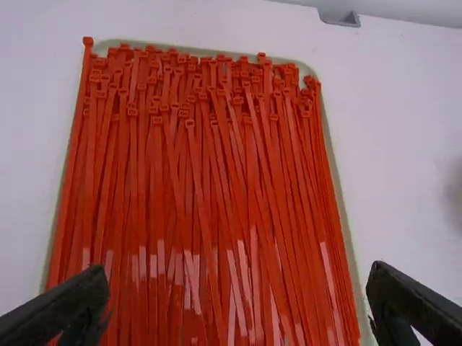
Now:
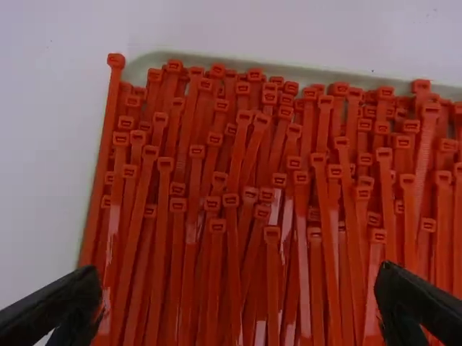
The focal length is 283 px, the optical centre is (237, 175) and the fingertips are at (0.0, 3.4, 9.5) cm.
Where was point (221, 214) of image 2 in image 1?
[159, 117]
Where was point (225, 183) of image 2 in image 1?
[160, 101]
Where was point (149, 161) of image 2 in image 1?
[112, 91]
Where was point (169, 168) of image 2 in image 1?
[125, 93]
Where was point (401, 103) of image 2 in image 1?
[253, 65]
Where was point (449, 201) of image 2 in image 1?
[283, 106]
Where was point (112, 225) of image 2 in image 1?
[91, 124]
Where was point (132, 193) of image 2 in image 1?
[103, 107]
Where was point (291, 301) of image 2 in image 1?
[205, 157]
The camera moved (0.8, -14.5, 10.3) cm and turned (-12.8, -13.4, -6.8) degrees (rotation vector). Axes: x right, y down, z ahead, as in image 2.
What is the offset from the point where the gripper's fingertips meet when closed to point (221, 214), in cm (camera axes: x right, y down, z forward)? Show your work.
Match in image 1: (159, 117)
Lens distortion: small
Corrected for the turn = (159, 117) rotated by (12.8, 13.4, 6.8) degrees = (235, 44)
Shift in y = 44 - 214 = -170 px
Pixels from centre = 44 - 175 = -131 px
Depth = (focal length · move down - pixels from centre · move ahead) / shift = (283 · (-14.5) - (-131) · 10.3) / (-170) = (-4103.5 - (-1349.3)) / (-170) = -2754.2 / (-170) = 16.2 cm
Right of the camera = (x - centre x) · depth / focal length = (221 - 237) · 16.2 / 283 = -0.9 cm
Down from the camera = (y - centre y) · depth / focal length = (214 - 175) · 16.2 / 283 = 2.2 cm
From the fingertips = (right, down, depth) - fingertips = (-0.9, 2.2, 16.2) - (0.0, 3.4, 9.5) = (-0.9, -1.2, 6.7) cm
Between the fingers? no
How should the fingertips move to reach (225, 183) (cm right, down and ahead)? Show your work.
Match in image 1: (160, 101)
Lens distortion: small
Corrected for the turn = (160, 101) rotated by (12.8, 13.4, 6.8) degrees = (238, 26)
Shift in y = 26 - 183 = -157 px
Pixels from centre = 26 - 175 = -149 px
Depth = (focal length · move down - pixels from centre · move ahead) / shift = (283 · (-14.5) - (-149) · 10.3) / (-157) = (-4103.5 - (-1534.7)) / (-157) = -2568.8 / (-157) = 16.4 cm
Right of the camera = (x - centre x) · depth / focal length = (225 - 237) · 16.4 / 283 = -0.7 cm
Down from the camera = (y - centre y) · depth / focal length = (183 - 175) · 16.4 / 283 = 0.5 cm
From the fingertips = (right, down, depth) - fingertips = (-0.7, 0.5, 16.4) - (0.0, 3.4, 9.5) = (-0.7, -2.9, 6.9) cm
Between the fingers? no
